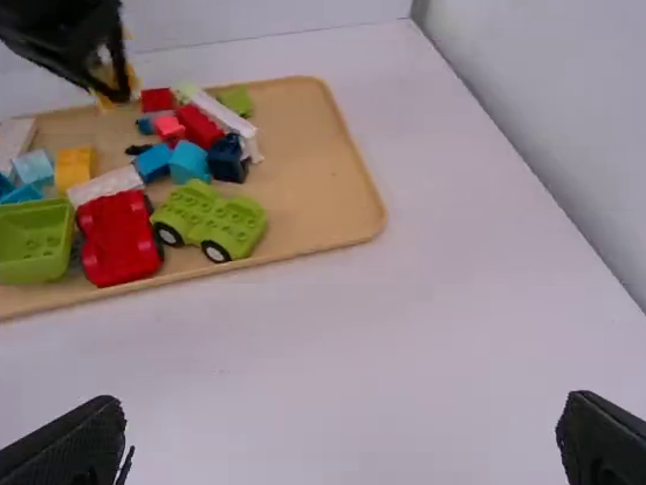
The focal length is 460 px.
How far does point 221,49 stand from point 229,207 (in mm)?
329

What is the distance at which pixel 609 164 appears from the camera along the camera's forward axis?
0.42 m

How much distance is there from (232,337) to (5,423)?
16.3 centimetres

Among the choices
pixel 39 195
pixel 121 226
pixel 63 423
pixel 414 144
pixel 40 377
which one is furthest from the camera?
pixel 414 144

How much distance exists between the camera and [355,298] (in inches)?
15.19

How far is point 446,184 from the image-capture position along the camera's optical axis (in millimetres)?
473

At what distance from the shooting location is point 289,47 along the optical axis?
25.40 inches

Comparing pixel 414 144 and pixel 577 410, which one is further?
pixel 414 144

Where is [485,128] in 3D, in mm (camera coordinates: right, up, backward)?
(191, 134, -533)

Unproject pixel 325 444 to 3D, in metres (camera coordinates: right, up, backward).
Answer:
(0.002, -0.139, -0.312)

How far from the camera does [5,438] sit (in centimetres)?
31.7

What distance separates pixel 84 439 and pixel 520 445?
1.013 feet

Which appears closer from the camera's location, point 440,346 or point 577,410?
point 577,410

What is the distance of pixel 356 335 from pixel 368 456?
0.09 meters

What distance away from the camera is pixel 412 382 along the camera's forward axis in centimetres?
33.9

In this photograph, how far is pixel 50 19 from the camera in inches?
13.63

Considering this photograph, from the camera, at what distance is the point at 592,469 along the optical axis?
0.265 feet

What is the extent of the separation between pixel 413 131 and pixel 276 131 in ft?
0.51

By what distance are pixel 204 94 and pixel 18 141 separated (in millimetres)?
199

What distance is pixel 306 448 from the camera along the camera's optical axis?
31.1cm

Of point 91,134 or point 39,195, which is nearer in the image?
point 39,195

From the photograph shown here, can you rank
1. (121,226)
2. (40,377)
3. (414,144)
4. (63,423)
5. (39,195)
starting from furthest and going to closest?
(414,144) → (39,195) → (121,226) → (40,377) → (63,423)

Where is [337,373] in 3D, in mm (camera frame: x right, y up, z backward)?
(11, -99, -345)
